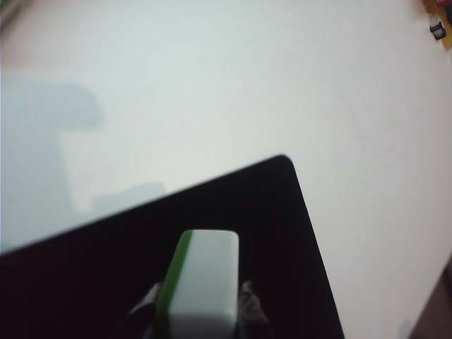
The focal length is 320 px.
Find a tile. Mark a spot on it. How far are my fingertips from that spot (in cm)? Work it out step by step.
Where the fingertips would meet: at (200, 298), depth ≈ 9.5 cm
Tile: at (205, 276), depth ≈ 9.5 cm
Ahead = object depth − fingertip depth = 9.5 − 9.5 = 0.0 cm
Right of the fingertips ≈ 0.2 cm
Down from the fingertips ≈ -0.7 cm
Distance = √(ahead² + right² + down²) = √(0.0² + 0.2² + (-0.7)²) = 0.7 cm
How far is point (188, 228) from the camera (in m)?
0.222
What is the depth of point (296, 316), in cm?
27.9
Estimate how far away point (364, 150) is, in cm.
41.0
